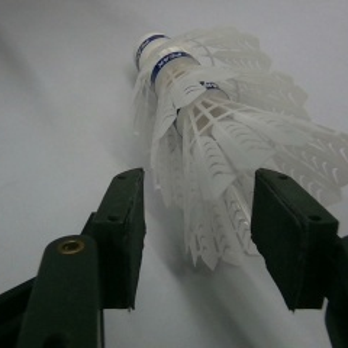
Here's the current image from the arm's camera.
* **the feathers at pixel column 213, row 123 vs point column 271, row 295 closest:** feathers at pixel column 213, row 123
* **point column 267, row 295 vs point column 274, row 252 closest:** point column 274, row 252
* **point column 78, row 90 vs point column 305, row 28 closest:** point column 78, row 90
